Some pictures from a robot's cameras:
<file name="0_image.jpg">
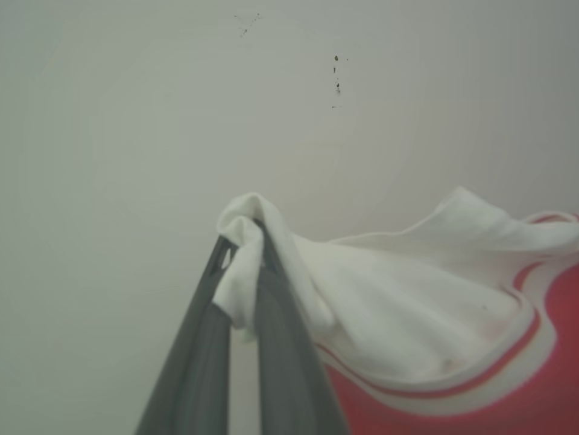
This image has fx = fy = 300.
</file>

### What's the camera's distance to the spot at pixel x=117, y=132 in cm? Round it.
31

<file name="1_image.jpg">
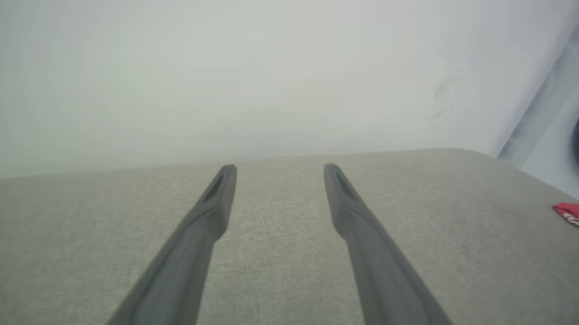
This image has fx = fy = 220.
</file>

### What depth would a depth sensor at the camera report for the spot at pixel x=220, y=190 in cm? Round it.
9

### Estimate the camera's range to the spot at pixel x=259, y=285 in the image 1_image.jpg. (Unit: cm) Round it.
18

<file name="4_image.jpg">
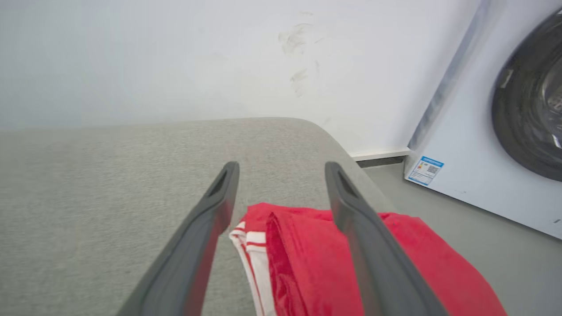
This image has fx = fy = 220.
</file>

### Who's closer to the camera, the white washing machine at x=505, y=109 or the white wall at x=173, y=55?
white wall

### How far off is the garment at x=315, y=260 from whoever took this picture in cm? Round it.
17

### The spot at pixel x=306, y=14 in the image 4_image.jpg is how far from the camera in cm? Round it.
49

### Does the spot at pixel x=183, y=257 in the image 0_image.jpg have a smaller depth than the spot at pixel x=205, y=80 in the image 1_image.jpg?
yes

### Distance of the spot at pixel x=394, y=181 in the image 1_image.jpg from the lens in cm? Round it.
35

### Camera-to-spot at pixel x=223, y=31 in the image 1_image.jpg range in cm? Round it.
43

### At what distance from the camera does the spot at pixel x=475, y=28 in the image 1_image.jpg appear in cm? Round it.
59

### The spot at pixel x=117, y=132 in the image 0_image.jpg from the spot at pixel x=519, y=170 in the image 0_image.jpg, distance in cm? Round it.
46

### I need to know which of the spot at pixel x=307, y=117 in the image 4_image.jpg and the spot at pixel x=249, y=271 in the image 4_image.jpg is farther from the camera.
spot at pixel x=307, y=117 in the image 4_image.jpg

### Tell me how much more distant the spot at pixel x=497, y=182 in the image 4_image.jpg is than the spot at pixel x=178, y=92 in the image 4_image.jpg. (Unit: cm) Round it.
20

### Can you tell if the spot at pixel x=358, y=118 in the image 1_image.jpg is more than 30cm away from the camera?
yes

